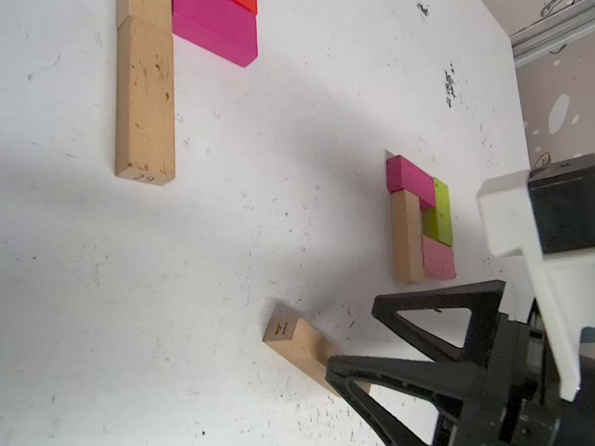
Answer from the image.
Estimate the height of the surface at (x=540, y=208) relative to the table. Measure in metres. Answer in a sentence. Relative to the table, the height of the surface at (x=540, y=208) is 0.146 meters.
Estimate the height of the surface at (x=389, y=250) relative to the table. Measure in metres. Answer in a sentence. Relative to the table, the height of the surface at (x=389, y=250) is 0.000 meters.
